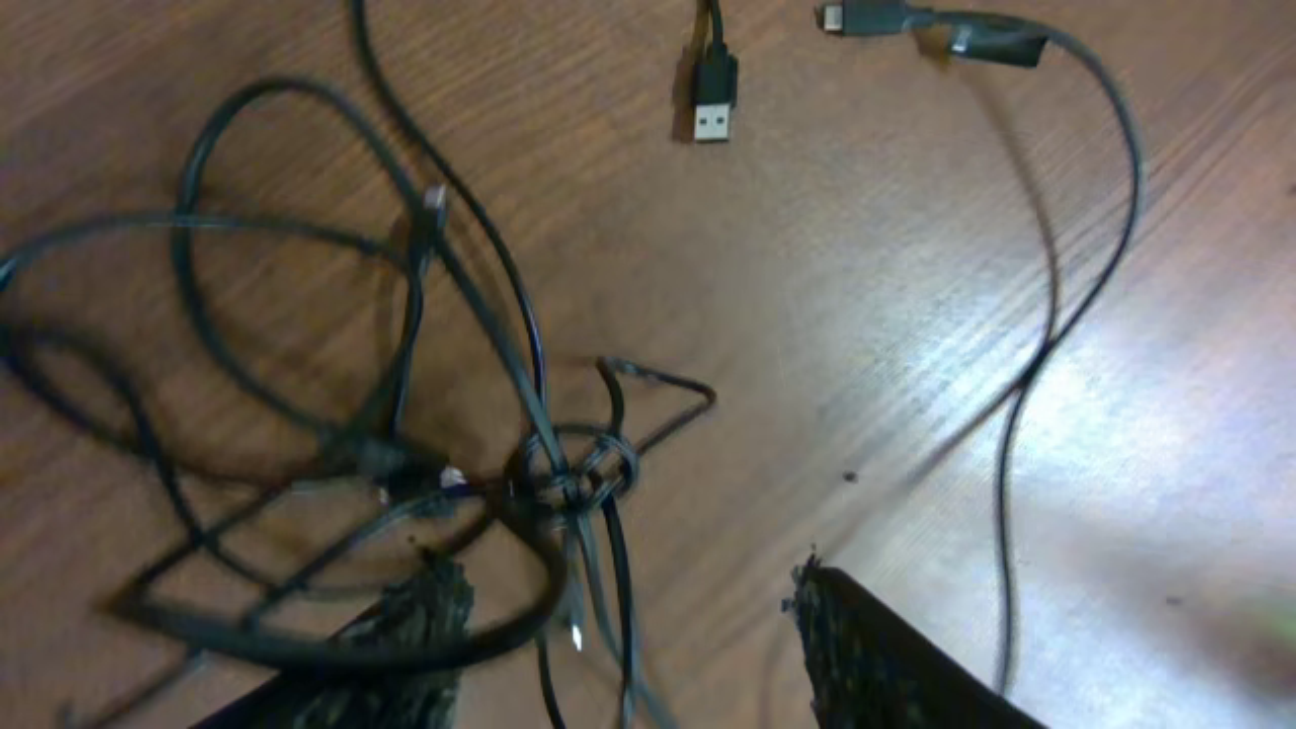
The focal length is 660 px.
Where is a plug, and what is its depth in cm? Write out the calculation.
Location: (717, 63)
Endpoints: (715, 45), (715, 140)
Size in pixels = 140 - 45 = 95 px
Actual size: about 3.3 cm
Depth = focal length * actual size / size in pixels = 660 * 3.3 / 95 = 22.9 cm
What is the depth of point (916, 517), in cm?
26.6
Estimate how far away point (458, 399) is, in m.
0.211
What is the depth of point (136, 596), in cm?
18.6
